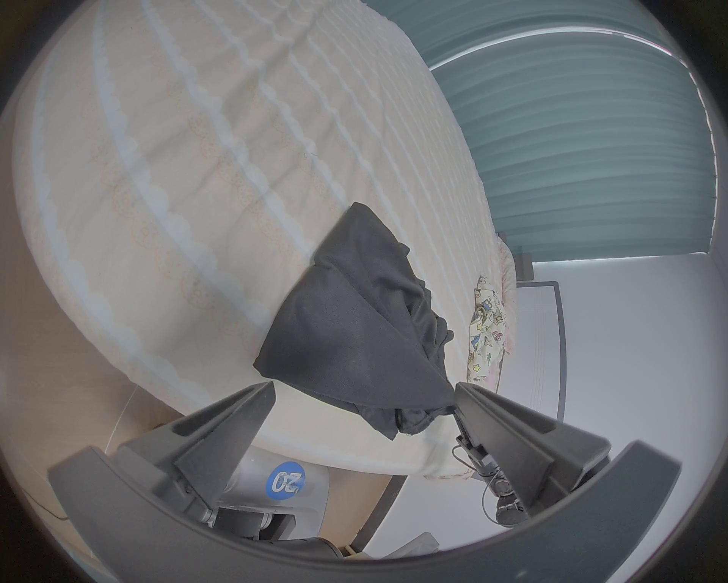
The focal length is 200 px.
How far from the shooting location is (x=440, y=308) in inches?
15.46

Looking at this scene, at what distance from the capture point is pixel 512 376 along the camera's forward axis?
3.464 ft

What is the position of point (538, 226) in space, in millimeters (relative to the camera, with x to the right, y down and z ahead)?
(1501, -558, 1287)

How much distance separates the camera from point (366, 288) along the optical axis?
0.20 metres

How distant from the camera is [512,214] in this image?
135.7 centimetres

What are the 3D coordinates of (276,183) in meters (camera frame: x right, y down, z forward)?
(-0.076, -0.094, 0.150)

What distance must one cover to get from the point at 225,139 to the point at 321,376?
21.5 cm

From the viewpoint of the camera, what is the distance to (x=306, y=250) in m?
0.17

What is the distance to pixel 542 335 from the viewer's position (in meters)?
1.07

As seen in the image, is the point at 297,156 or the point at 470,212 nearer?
the point at 297,156

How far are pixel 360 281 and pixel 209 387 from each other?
15.6 centimetres

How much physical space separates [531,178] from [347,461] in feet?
6.08

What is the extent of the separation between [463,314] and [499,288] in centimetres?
70.3

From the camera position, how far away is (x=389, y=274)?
0.21 meters

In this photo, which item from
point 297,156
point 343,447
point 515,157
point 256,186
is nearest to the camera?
point 256,186

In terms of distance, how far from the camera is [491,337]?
2.002 feet

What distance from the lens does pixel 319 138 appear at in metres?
0.18

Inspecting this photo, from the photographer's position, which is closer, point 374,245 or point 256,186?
point 256,186

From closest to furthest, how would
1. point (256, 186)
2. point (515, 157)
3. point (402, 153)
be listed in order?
1. point (256, 186)
2. point (402, 153)
3. point (515, 157)

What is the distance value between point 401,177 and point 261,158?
23.9 centimetres

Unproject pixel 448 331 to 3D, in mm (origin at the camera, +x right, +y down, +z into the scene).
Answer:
(155, 72, 339)

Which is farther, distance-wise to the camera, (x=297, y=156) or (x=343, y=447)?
(x=343, y=447)

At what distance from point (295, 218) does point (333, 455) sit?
0.26 m
